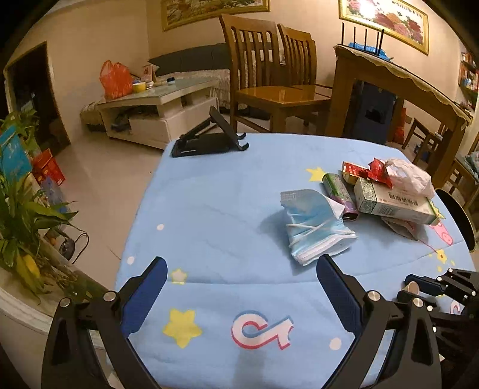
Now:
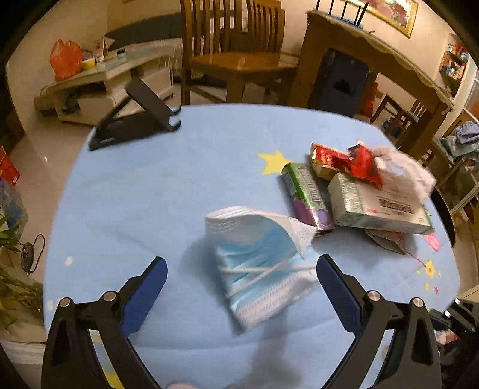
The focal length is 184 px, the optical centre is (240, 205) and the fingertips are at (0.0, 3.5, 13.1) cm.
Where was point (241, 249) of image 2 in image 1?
[300, 212]
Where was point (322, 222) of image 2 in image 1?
[350, 208]
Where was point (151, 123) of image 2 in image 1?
[224, 142]
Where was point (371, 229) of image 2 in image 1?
[385, 217]
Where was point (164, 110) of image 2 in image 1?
[234, 134]
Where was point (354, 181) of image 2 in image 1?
[371, 182]
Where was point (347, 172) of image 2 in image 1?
[366, 178]
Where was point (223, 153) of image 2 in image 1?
[281, 166]
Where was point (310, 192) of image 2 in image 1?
[341, 191]
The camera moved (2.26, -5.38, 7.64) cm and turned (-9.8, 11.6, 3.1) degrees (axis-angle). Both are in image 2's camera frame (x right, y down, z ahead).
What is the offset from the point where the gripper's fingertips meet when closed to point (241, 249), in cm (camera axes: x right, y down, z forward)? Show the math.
In image 1: (300, 212)
Lens distortion: small
Corrected for the turn = (300, 212) rotated by (9.8, -11.6, -3.1) degrees = (261, 179)
Shift in y = 179 - 249 = -70 px
Pixels from centre = 179 - 205 = -26 px
Depth = (focal length * move down - pixels from centre * move ahead) / shift = (184 * (-5.38) - (-26) * 7.64) / (-70) = (-989.92 - (-198.64)) / (-70) = -791.28 / (-70) = 11.3 cm
Right of the camera = (x - centre x) * depth / focal length = (241 - 240) * 11.3 / 184 = 0.1 cm
Down from the camera = (y - centre y) * depth / focal length = (249 - 205) * 11.3 / 184 = 2.7 cm
From the fingertips = (right, down, depth) - fingertips = (0.1, 2.7, 11.3) - (0.0, 3.5, 13.1) = (0.1, -0.8, -1.8) cm
Between the fingers? maybe
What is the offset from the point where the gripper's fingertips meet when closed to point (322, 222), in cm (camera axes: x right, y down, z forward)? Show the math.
In image 1: (350, 208)
Lens distortion: noticeable, but triangulation still works here
Corrected for the turn = (350, 208) rotated by (9.8, -11.6, -3.1) degrees = (305, 173)
Shift in y = 173 - 222 = -49 px
Pixels from centre = 173 - 205 = -32 px
Depth = (focal length * move down - pixels from centre * move ahead) / shift = (184 * (-5.38) - (-32) * 7.64) / (-49) = (-989.92 - (-244.48)) / (-49) = -745.44 / (-49) = 15.2 cm
Right of the camera ≈ 7.3 cm
Down from the camera ≈ 1.5 cm
From the fingertips = (right, down, depth) - fingertips = (7.3, 1.5, 15.2) - (0.0, 3.5, 13.1) = (7.3, -2.0, 2.1) cm
Between the fingers? no
